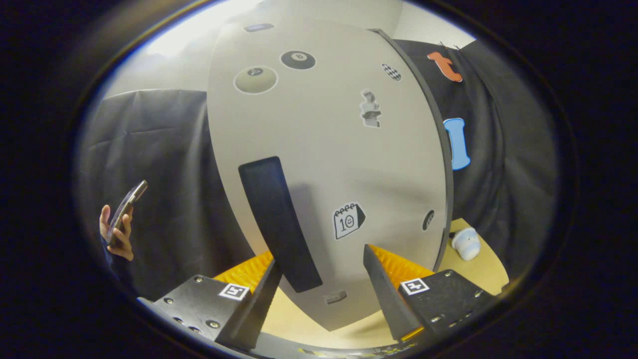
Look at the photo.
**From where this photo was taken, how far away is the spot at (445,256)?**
About 49cm from the camera.

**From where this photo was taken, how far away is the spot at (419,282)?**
About 7cm from the camera.

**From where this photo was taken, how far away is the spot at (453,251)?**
About 49cm from the camera.

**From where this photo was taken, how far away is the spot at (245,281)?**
About 9cm from the camera.

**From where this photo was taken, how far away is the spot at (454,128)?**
About 58cm from the camera.

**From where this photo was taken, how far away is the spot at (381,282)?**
About 9cm from the camera.

